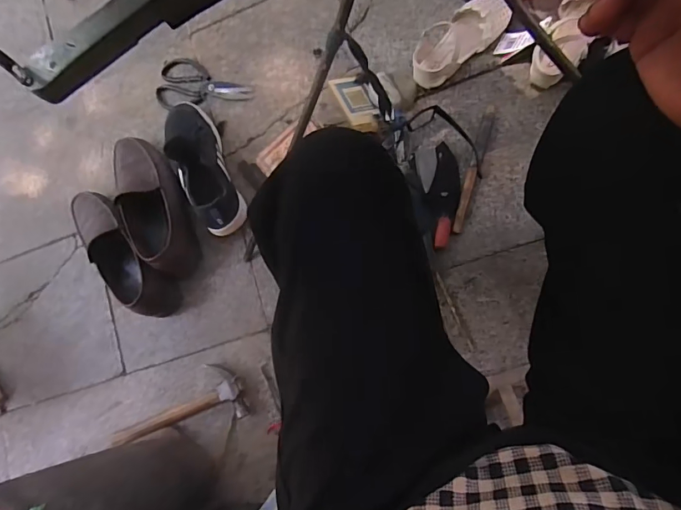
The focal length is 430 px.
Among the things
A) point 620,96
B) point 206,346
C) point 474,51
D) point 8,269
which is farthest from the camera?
point 8,269

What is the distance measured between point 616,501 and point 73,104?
1.029 m

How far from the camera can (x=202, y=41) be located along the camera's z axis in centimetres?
84.5

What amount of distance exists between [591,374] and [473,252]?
0.400m

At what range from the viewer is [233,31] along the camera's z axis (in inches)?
32.67

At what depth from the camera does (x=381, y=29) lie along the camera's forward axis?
0.764 m

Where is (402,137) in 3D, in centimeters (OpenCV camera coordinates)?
(10.4, -19.1, 70.6)

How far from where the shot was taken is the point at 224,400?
0.732 m

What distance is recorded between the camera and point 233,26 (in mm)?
830

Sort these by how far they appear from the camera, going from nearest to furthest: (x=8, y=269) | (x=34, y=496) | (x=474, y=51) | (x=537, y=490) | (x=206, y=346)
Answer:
(x=537, y=490) < (x=34, y=496) < (x=474, y=51) < (x=206, y=346) < (x=8, y=269)

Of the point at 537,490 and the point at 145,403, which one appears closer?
the point at 537,490

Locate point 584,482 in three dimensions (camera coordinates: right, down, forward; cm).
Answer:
(14.7, 13.6, 24.0)

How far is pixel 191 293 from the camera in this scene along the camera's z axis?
0.787 m

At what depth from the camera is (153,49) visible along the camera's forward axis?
2.865 ft

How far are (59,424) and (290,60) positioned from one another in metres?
0.814

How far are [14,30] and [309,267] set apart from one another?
112.3 cm

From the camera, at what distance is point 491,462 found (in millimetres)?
267

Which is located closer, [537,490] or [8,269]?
[537,490]

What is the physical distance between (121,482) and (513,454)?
0.611m

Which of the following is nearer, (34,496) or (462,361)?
(462,361)

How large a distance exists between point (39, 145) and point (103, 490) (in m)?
0.675

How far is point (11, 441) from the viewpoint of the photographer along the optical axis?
846 millimetres

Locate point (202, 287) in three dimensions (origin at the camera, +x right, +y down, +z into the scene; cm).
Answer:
(-24.8, 6.0, 79.1)
